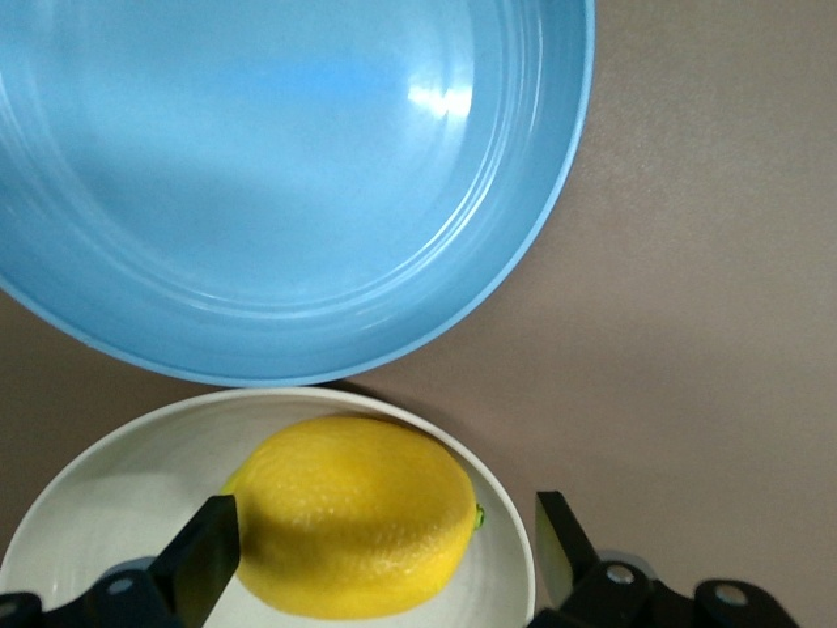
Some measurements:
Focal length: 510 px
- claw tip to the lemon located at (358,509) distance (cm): 1.6
